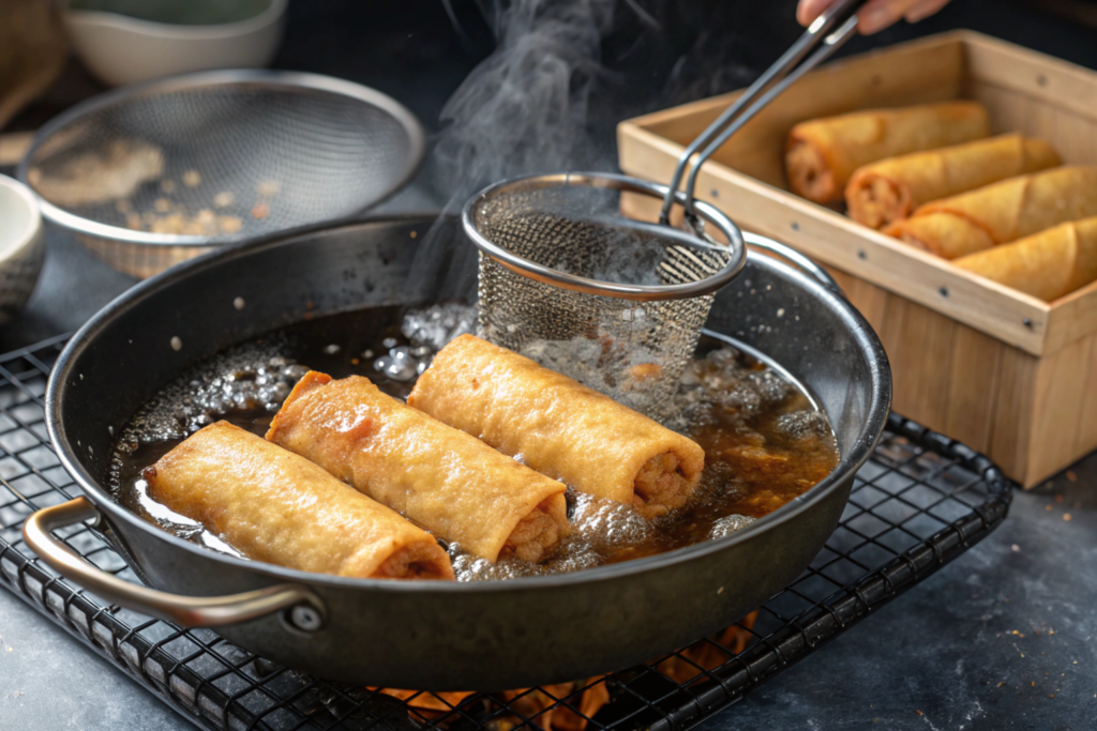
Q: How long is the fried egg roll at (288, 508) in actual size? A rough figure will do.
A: 10 cm.
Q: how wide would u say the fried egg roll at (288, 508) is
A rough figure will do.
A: 3 cm.
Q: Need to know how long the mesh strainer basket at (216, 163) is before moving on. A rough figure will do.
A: 21 cm.
